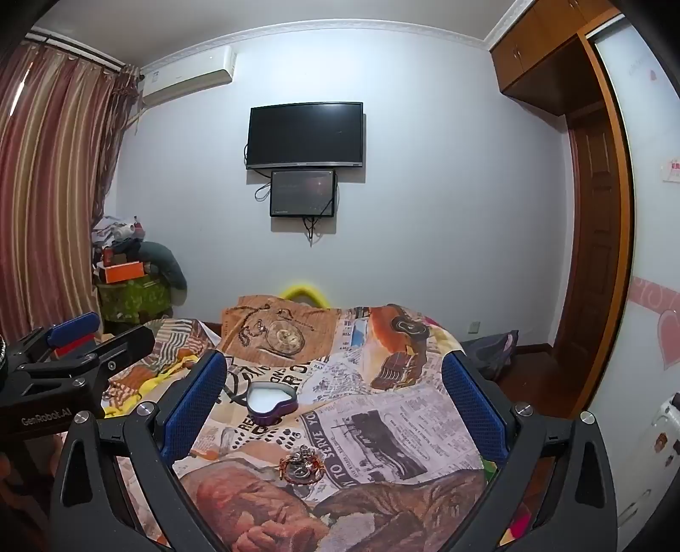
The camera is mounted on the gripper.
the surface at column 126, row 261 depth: 1.31 meters
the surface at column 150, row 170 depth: 1.60 meters
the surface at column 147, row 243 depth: 1.45 meters
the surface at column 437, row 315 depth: 1.69 meters
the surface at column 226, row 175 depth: 1.58 meters
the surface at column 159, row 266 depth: 1.52 meters
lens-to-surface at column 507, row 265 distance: 1.57 meters
